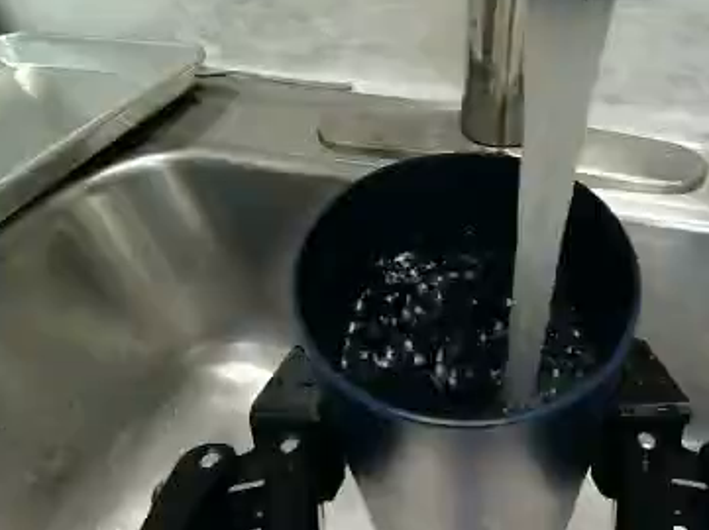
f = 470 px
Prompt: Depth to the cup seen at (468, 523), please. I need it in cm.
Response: 10.4 centimeters

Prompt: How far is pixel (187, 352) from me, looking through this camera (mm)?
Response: 452 millimeters

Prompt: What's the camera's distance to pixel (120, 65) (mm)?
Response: 452 millimeters

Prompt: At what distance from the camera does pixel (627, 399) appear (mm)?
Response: 111 millimeters

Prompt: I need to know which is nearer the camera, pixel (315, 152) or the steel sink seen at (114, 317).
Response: pixel (315, 152)

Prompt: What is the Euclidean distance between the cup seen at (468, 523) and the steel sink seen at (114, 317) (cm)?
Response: 34.5 centimeters

